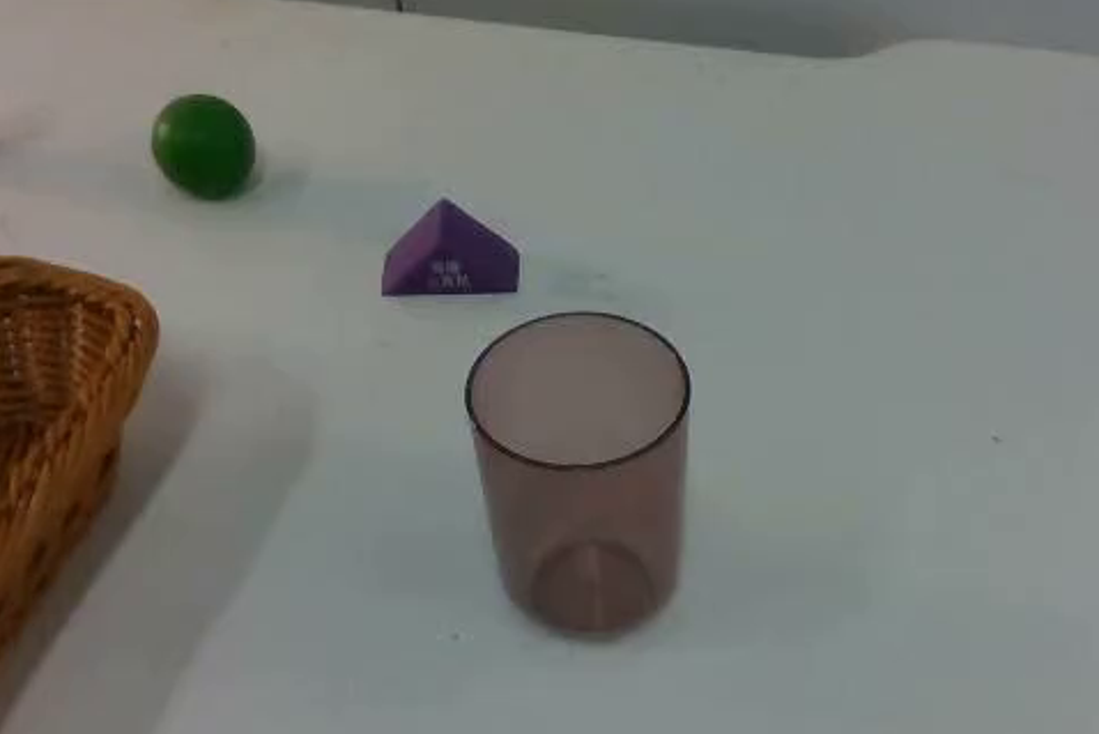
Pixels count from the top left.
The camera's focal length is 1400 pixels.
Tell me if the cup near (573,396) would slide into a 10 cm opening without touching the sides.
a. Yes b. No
a
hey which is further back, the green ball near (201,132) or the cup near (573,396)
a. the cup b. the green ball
b
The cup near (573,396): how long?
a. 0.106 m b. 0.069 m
a
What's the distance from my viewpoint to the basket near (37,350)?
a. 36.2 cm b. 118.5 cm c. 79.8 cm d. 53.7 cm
d
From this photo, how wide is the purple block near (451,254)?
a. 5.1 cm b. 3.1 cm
a
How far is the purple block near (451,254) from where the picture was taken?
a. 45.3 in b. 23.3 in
b
